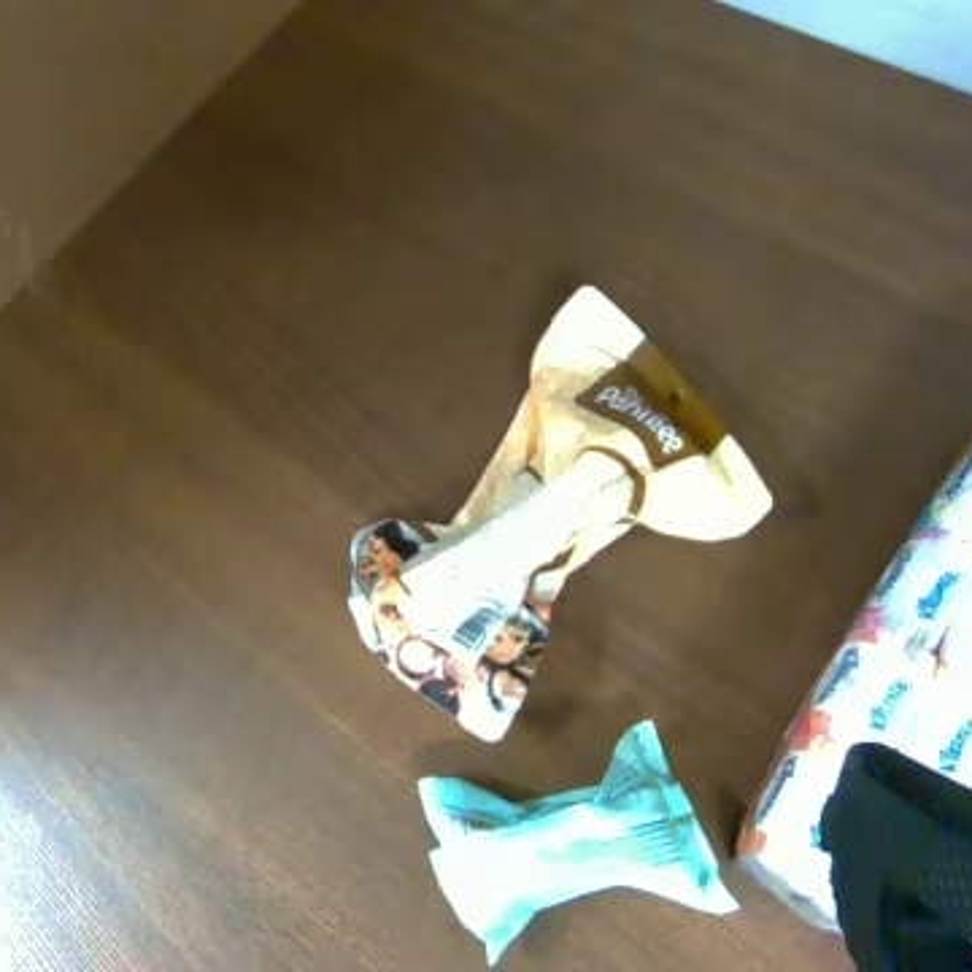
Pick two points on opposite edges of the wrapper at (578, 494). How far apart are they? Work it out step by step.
Real size ≈ 20.9 cm
Edges: (396, 677), (687, 387)
Size in the image = √((687 - 396)² + (677 - 387)²) = 411 px
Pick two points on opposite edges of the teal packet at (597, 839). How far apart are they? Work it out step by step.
Real size ≈ 11.4 cm
Edges: (439, 881), (692, 815)
Size in the image = √((692 - 439)² + (881 - 815)²) = 261 px
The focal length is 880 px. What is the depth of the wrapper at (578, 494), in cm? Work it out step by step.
Distance = focal length × real size / size in the image = 880 × 20.9 / 411 = 44.7 cm
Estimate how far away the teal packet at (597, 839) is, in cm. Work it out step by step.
Distance = focal length × real size / size in the image = 880 × 11.4 / 261 = 38.4 cm
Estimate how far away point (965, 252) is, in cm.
49.0
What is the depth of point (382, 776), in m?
0.431
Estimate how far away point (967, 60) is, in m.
0.515
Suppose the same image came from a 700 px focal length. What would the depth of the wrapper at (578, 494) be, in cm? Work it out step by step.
Distance = focal length × real size / size in the image = 700 × 20.9 / 411 = 35.6 cm
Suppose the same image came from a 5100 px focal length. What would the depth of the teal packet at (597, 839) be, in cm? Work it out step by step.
Distance = focal length × real size / size in the image = 5100 × 11.4 / 261 = 222.8 cm
